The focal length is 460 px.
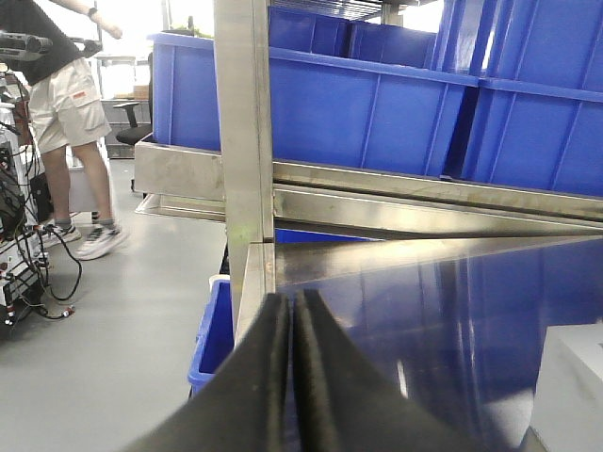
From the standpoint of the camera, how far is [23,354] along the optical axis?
1.769 m

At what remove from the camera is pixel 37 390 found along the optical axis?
1555mm

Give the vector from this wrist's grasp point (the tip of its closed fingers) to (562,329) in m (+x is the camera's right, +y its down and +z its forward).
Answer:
(0.171, 0.047, 0.176)

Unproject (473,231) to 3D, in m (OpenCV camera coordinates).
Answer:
(0.261, 0.034, 0.669)

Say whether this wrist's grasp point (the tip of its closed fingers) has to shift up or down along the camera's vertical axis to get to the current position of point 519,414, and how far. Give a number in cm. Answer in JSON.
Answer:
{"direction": "down", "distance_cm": 11.4}

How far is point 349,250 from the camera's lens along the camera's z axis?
607 mm

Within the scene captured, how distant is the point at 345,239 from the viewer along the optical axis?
0.656m

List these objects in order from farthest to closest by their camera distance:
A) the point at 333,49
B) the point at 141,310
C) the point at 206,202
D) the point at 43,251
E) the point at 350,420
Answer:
the point at 43,251
the point at 141,310
the point at 333,49
the point at 206,202
the point at 350,420

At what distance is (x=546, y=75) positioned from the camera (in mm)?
680

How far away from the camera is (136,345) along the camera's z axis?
1.741m

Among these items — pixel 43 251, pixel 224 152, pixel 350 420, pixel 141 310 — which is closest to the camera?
pixel 350 420

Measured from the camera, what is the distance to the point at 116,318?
6.278 ft

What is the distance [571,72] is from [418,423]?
759 millimetres

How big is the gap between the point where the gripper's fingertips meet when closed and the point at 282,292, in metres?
0.387

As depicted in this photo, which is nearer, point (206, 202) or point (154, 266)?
point (206, 202)

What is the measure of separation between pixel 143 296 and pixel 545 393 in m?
1.949

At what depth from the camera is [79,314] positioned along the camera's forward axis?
197.2 cm

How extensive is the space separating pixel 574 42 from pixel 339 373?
2.467ft

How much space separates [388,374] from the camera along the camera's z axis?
369 mm

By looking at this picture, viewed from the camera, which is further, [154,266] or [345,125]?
[154,266]

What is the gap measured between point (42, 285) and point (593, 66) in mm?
2226

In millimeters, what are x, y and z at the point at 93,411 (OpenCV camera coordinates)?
(-600, 619, 1425)

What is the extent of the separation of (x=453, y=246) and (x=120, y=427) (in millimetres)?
1178

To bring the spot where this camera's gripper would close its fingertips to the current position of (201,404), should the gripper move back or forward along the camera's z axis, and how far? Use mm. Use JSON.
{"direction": "back", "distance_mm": 50}

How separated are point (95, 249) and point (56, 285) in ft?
0.908

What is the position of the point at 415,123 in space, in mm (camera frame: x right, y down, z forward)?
(186, -126, 700)

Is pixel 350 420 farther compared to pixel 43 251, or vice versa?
pixel 43 251
